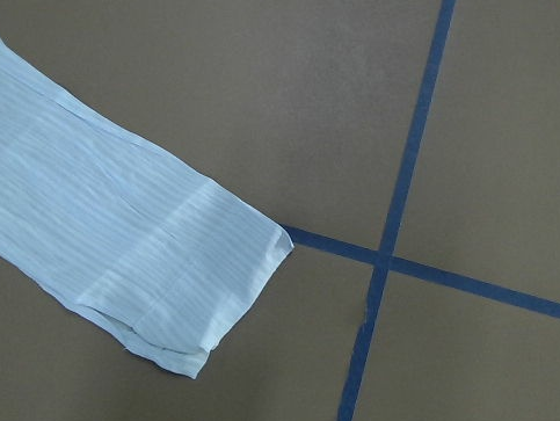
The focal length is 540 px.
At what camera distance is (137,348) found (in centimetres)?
34.3

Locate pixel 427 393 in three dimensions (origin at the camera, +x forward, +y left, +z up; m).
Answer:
(0.345, -0.095, -0.118)

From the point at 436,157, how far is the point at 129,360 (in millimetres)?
250

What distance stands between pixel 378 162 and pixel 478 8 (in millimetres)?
148

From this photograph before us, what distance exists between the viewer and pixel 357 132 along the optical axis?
1.253 feet

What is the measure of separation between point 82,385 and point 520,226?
30.9 cm

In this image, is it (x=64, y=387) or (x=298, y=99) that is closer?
(x=64, y=387)

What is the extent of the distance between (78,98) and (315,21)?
18.2cm

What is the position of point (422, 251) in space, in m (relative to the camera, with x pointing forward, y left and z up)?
(0.365, -0.097, -0.028)

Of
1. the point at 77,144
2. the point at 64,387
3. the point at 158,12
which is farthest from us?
the point at 158,12

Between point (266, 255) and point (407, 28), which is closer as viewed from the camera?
point (266, 255)

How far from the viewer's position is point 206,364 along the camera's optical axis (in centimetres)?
34.6

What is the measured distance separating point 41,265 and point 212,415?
14.9 centimetres

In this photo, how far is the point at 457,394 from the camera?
34.6cm

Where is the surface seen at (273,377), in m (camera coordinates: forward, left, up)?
(0.344, 0.004, -0.107)

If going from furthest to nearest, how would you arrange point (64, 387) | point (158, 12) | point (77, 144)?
point (158, 12) > point (77, 144) > point (64, 387)

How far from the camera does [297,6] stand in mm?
403

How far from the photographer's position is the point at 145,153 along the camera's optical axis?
1.227 ft

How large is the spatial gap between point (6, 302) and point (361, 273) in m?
0.23

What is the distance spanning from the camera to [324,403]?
1.121 ft

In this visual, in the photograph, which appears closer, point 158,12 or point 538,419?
point 538,419

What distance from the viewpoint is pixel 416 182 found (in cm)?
37.5

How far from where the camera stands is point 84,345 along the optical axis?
34.6cm
